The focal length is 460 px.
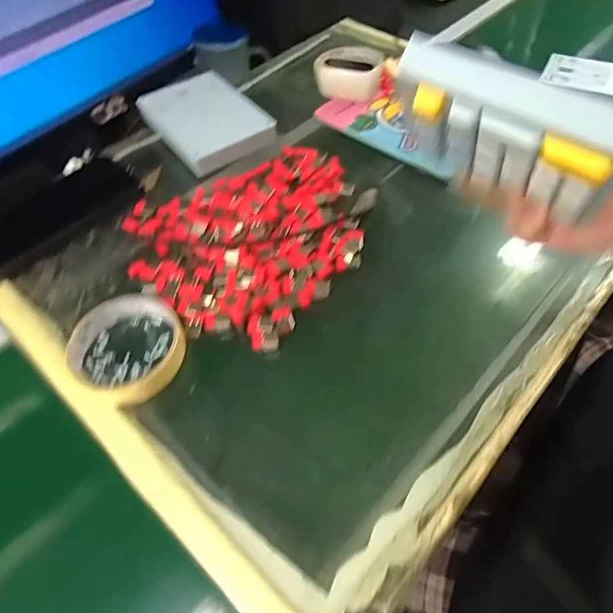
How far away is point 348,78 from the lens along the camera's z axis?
52.6 cm

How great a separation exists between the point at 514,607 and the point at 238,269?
35.3 centimetres

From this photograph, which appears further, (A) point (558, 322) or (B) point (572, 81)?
(B) point (572, 81)

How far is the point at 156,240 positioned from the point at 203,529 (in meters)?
0.255

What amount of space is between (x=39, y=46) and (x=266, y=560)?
60.8 centimetres

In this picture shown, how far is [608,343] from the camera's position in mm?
491

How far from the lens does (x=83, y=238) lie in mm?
436

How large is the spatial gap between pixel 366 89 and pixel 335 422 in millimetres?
374

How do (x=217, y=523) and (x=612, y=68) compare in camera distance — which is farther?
(x=612, y=68)

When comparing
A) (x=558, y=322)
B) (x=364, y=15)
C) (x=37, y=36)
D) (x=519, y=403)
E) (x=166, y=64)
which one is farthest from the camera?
(x=364, y=15)

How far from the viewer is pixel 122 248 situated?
0.428 meters

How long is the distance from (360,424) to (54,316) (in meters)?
0.283

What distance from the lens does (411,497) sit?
11.39 inches

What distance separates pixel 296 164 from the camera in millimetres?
476

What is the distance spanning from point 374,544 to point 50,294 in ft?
1.079

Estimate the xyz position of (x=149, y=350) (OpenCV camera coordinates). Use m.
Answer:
(-0.123, 0.034, 0.361)

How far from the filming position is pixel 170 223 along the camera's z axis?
0.435m

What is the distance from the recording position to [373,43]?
2.094ft

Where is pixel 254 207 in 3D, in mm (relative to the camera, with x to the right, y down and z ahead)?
(-49, -93, 435)

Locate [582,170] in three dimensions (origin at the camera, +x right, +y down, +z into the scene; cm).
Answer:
(14.7, -7.3, 24.6)

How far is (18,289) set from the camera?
1.311 feet

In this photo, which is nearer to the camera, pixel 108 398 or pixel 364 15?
pixel 108 398

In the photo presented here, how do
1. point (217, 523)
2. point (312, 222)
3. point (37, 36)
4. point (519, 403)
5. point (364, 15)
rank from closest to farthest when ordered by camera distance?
point (217, 523) → point (519, 403) → point (312, 222) → point (37, 36) → point (364, 15)
